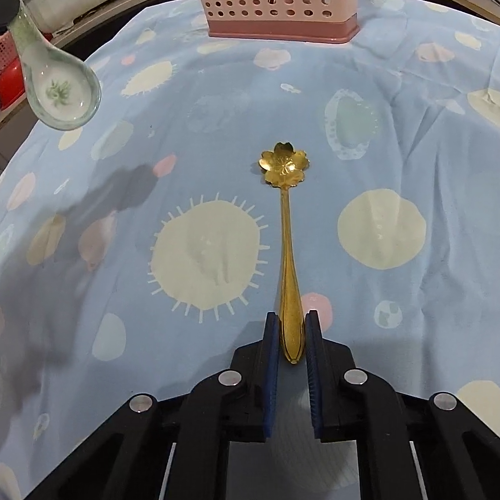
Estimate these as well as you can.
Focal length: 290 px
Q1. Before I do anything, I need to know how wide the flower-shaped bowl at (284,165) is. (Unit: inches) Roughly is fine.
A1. 1in

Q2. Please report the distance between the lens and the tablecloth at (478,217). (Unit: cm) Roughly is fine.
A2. 14cm

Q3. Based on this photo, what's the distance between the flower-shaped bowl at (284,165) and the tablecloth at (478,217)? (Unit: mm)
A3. 117mm

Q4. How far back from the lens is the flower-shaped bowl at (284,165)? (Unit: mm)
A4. 162mm

